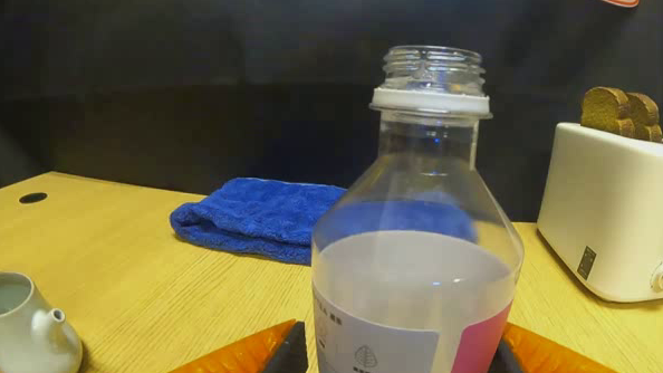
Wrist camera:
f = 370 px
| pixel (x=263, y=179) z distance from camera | 498 mm |
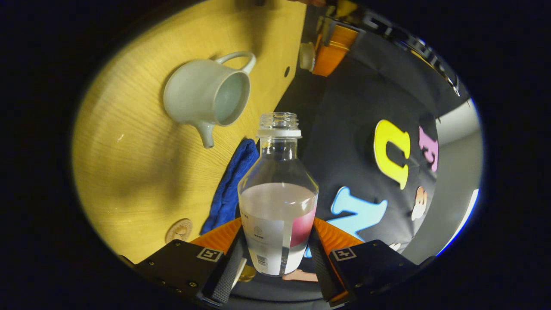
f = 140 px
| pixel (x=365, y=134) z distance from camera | 490 mm |
